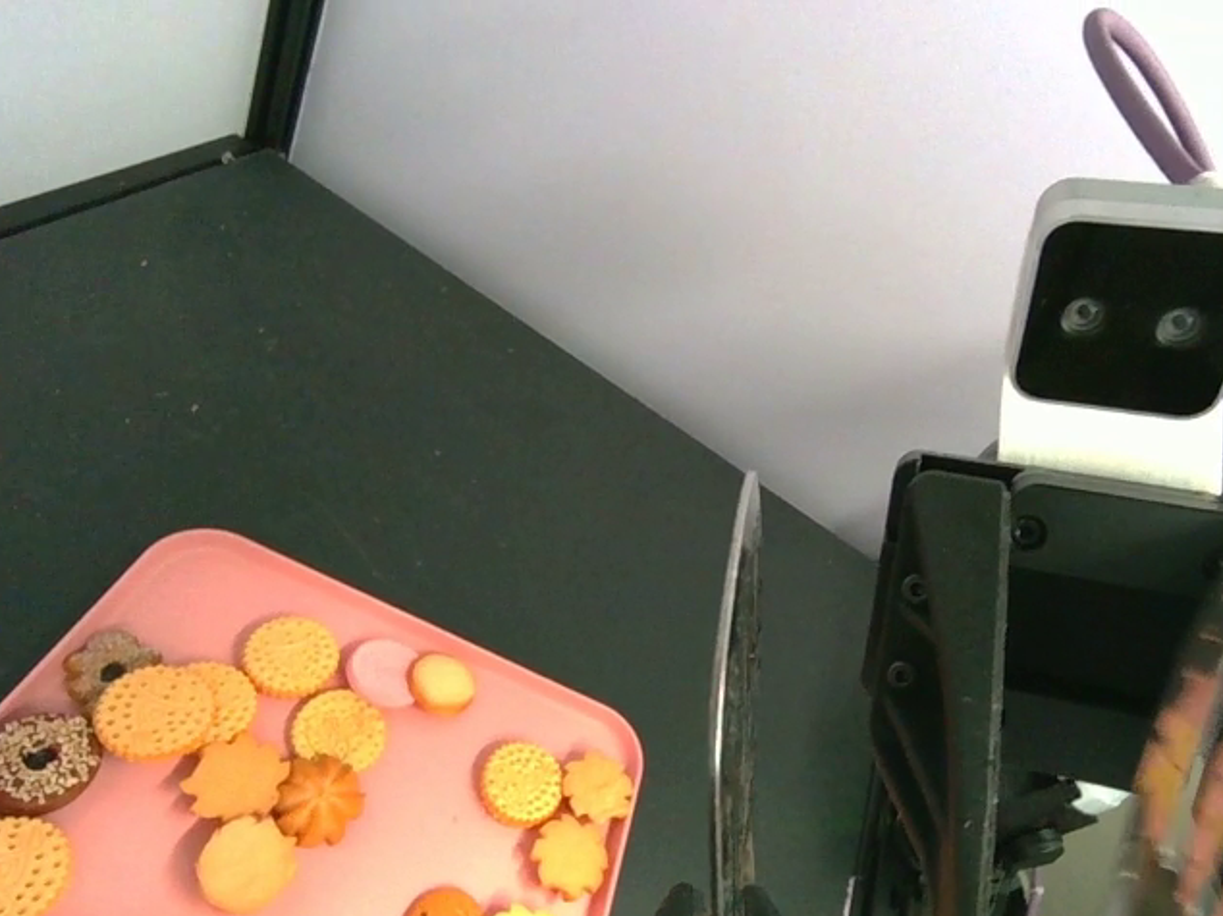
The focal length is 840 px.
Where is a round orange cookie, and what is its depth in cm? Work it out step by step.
Position in the image: (521, 795)
Endpoints: (519, 743), (519, 826)
Size in the image = 826 − 743 = 83 px
Real size ≈ 4.5 cm
Distance = focal length × real size / size in the image = 840 × 4.5 / 83 = 45.5 cm
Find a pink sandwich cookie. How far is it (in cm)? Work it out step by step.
Position in the image: (379, 660)
Endpoints: (378, 706), (383, 638)
Size in the image = √((383 − 378)² + (706 − 638)²) = 68 px
Real size ≈ 3.8 cm
Distance = focal length × real size / size in the image = 840 × 3.8 / 68 = 46.9 cm
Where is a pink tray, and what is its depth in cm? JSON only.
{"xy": [209, 583], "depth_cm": 46.1}
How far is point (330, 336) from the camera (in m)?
0.625
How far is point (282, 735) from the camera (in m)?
0.431
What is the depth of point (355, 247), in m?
0.703
